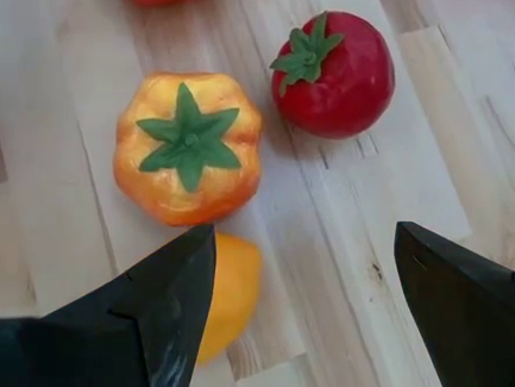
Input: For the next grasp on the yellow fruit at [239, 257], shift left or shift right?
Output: left
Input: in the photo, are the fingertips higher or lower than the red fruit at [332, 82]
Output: lower
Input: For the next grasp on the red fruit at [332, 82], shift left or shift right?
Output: right
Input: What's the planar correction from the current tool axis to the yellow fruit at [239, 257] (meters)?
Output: 0.027 meters to the left / 0.048 meters down
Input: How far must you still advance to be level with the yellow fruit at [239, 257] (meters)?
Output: 0.070 meters
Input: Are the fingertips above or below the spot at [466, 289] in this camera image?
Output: above
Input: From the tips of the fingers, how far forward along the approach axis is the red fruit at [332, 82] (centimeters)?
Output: 10.6 centimeters
